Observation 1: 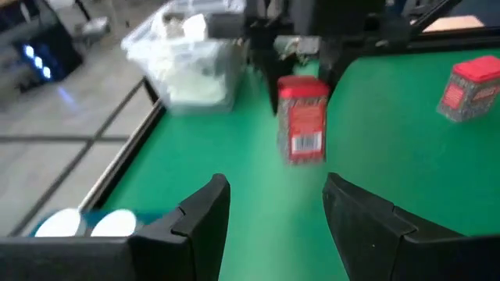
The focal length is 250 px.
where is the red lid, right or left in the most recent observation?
Right.
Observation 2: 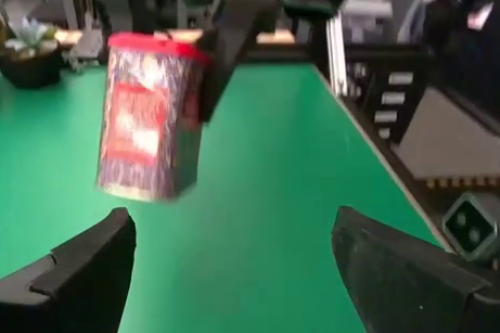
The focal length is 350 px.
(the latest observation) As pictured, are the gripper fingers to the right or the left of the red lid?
Right.
